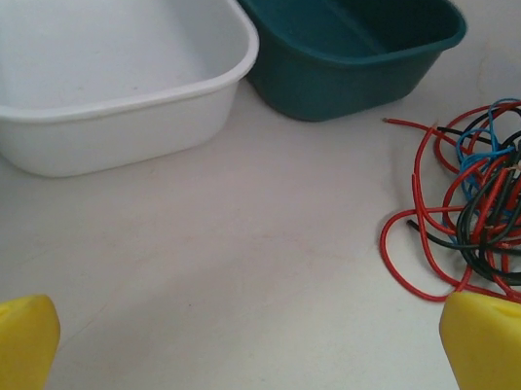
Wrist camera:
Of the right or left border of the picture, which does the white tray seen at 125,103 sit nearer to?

Left.

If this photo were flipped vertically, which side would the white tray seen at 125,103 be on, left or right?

Left.

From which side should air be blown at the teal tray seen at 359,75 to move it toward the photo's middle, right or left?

Right.

